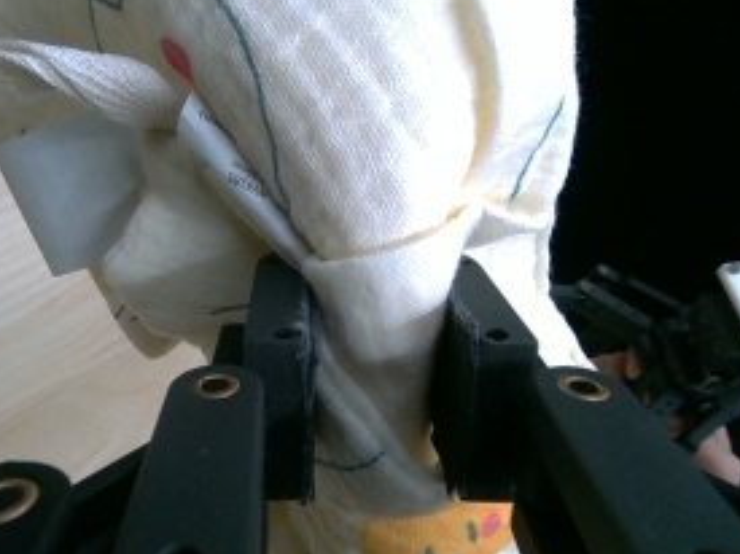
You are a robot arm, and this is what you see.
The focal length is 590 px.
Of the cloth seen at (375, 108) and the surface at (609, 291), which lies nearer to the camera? cloth seen at (375, 108)
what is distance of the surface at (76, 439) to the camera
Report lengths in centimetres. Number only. 21.8
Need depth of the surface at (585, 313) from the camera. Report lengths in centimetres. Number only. 37.9
